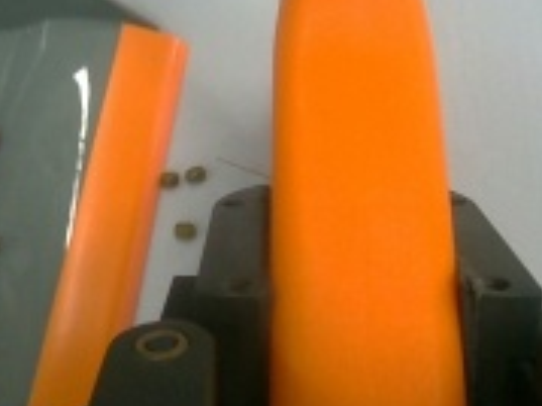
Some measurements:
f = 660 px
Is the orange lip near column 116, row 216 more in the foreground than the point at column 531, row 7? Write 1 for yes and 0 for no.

1

